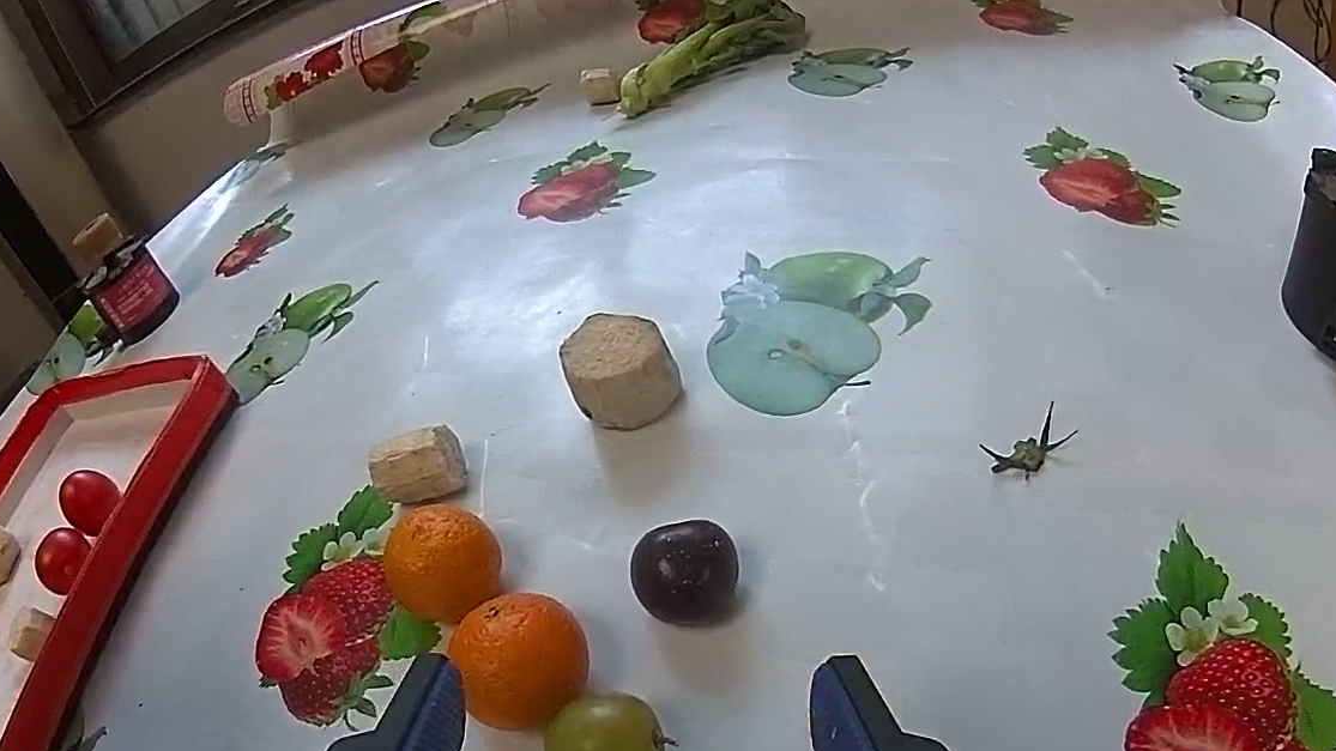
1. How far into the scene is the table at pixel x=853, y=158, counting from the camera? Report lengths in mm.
326 mm.
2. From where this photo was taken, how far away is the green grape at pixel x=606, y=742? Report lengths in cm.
16 cm.
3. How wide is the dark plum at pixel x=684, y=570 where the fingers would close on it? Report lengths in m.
0.03 m.
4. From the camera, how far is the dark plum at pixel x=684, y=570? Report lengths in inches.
7 in.
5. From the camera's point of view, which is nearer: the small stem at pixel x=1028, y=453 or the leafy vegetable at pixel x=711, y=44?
The small stem.
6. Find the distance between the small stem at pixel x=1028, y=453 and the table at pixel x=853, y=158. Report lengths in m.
0.20 m.
